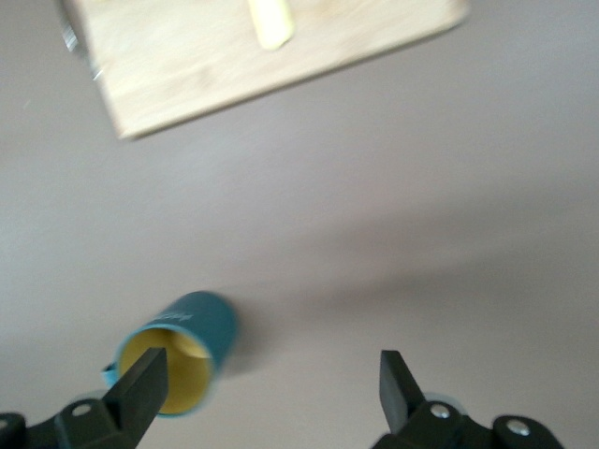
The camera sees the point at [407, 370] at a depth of 129 mm.
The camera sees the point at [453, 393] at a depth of 377 mm.
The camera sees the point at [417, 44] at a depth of 336 mm.
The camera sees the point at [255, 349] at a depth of 384 mm.
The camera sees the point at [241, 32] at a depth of 337 mm.
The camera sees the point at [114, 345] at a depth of 395 mm.
